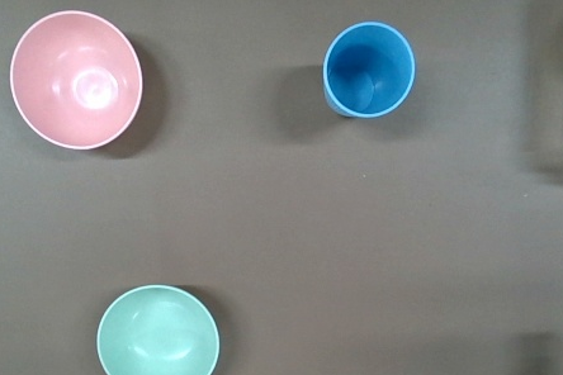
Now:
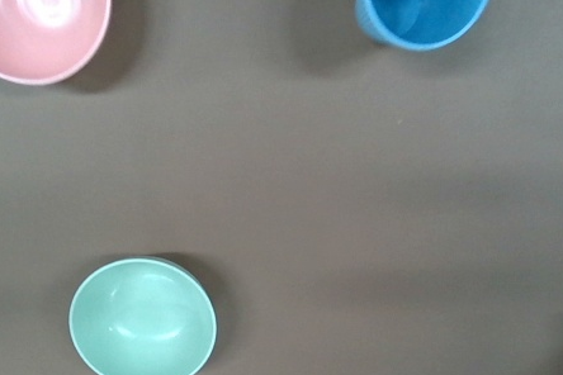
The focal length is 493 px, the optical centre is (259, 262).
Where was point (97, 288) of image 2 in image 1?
[121, 311]
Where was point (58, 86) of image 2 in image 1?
[98, 153]
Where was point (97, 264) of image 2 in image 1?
[122, 291]
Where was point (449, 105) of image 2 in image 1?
[402, 162]
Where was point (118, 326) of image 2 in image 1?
[137, 347]
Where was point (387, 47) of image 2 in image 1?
[349, 119]
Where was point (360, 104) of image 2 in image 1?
[332, 163]
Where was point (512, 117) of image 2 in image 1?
[454, 170]
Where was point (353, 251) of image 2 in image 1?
[333, 281]
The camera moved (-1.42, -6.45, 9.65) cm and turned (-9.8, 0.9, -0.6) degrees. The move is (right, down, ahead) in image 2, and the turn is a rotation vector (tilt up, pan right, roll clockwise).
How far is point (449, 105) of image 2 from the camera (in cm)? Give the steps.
Same point in image 1: (402, 162)
Lens distortion: small
With the camera's turn undone = (402, 162) rotated by (9.8, -0.9, 0.6) degrees = (402, 72)
Disparity in x = 402 - 449 = -47 px
Pixels from centre = 402 - 259 = 143 px
Depth = (focal length × move right - pixels from centre × move ahead) / disparity = (493 × (-1.42) - 143 × 9.65) / (-47) = (-700.06 - 1379.95) / (-47) = -2080.01 / (-47) = 44.3 cm
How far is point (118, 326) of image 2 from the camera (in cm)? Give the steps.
Same point in image 1: (137, 347)
Lens distortion: small
With the camera's turn undone = (137, 347) rotated by (9.8, -0.9, 0.6) degrees = (130, 261)
Disparity in y = 261 - 326 = -65 px
Pixels from centre = 261 - 262 = -1 px
Depth = (focal length × move down - pixels from centre × move ahead) / disparity = (493 × (-6.45) - (-1) × 9.65) / (-65) = (-3179.85 - (-9.65)) / (-65) = -3170.2 / (-65) = 48.8 cm
